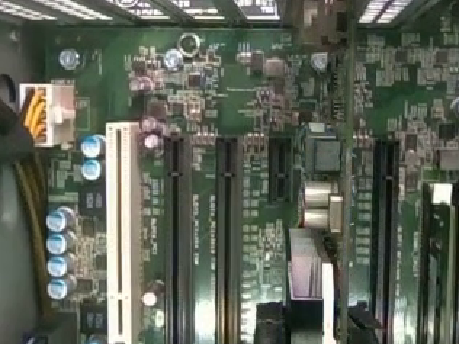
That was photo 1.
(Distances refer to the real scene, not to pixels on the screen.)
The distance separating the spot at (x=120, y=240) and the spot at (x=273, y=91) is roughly 83 mm.
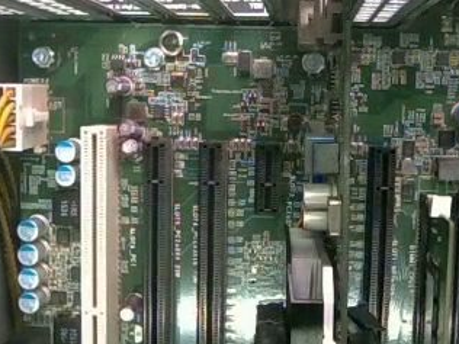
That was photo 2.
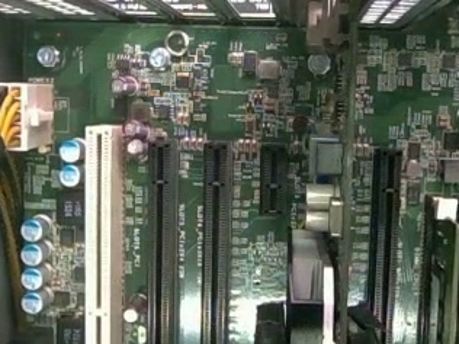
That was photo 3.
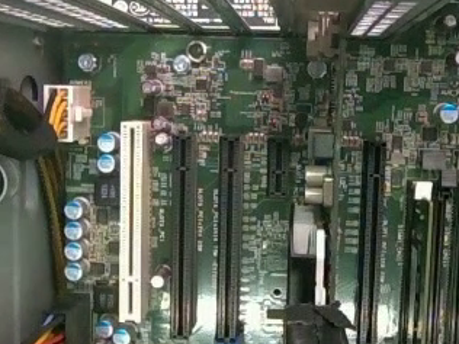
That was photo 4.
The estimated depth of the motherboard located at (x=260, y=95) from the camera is 246 mm.
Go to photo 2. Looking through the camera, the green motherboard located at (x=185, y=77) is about 211 mm away.
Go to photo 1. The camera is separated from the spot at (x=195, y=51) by 225 mm.
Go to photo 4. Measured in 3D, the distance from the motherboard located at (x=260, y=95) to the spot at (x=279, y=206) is 49 mm.
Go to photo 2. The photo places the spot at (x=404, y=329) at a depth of 211 mm.
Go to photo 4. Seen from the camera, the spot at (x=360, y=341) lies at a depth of 249 mm.
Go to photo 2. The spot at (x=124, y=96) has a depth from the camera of 215 mm.
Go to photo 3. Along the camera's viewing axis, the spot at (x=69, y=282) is 224 mm out.
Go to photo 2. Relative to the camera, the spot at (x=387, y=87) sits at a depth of 202 mm.
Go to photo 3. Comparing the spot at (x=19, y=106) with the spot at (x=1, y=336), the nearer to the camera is the spot at (x=19, y=106).
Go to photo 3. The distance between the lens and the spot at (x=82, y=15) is 200 mm.
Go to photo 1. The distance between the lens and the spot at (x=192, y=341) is 237 mm.
